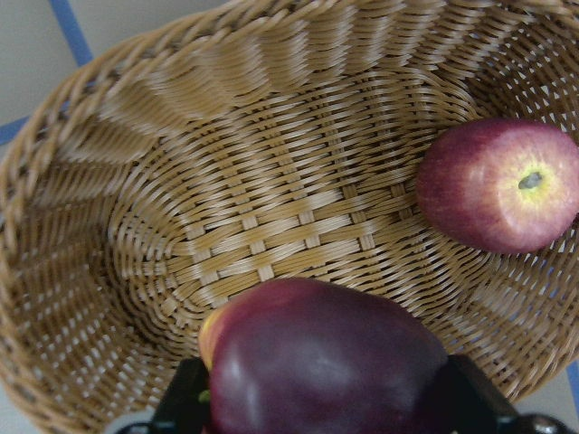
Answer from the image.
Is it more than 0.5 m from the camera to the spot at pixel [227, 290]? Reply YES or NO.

NO

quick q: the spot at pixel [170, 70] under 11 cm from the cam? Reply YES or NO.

NO

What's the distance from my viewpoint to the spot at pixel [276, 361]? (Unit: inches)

5.4 in

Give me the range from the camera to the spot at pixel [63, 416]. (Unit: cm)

19.8 cm

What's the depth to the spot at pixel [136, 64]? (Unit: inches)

7.2 in

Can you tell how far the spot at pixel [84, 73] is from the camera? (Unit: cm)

17.9 cm

